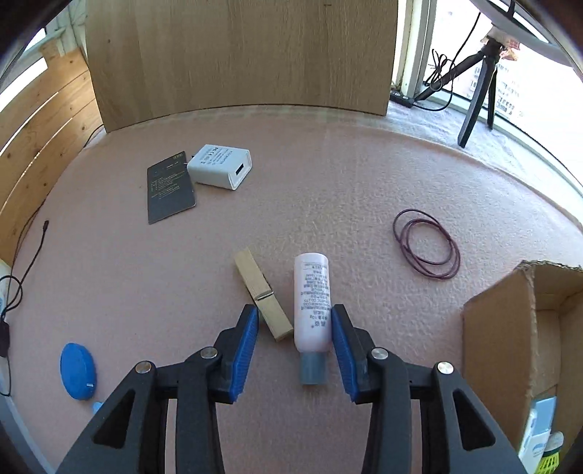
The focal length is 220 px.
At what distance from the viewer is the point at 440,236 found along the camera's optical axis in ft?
0.488

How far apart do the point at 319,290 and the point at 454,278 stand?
10.6 centimetres

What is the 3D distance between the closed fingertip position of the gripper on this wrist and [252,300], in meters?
0.027

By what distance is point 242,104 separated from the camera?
0.268m

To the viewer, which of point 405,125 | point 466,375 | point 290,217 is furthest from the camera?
point 405,125

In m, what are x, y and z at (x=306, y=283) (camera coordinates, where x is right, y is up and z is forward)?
(0.007, -0.016, 0.114)

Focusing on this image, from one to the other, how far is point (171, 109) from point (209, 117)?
0.102 m

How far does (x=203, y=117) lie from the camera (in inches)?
10.30

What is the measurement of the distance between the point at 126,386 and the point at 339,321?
0.092m

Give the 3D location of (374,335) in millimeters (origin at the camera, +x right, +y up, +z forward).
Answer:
(48, -49, 120)

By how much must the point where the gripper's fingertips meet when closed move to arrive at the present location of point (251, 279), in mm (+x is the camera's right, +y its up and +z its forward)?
(-27, 20, 9)

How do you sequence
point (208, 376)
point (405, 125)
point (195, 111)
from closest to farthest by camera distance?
point (208, 376) < point (405, 125) < point (195, 111)

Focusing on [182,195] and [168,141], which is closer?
[182,195]

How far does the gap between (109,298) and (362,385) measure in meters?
0.191

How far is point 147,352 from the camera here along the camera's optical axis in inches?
4.68

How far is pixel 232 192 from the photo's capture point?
18.0 centimetres

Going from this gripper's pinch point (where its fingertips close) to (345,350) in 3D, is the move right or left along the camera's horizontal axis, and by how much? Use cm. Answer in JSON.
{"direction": "right", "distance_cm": 1.9}

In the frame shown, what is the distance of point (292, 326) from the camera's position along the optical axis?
121 millimetres

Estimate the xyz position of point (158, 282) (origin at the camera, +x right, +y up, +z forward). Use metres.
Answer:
(-0.099, -0.022, 0.144)

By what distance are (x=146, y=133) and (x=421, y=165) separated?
386 mm

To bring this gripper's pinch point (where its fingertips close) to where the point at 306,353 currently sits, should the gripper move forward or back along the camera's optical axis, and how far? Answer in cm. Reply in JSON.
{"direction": "back", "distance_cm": 2.3}

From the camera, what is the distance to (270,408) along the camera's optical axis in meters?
0.103

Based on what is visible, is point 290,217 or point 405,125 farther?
point 405,125

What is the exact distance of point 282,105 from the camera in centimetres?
26.0

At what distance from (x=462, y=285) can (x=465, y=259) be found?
24mm

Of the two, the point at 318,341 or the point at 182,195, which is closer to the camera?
the point at 318,341

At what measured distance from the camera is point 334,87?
0.228 m
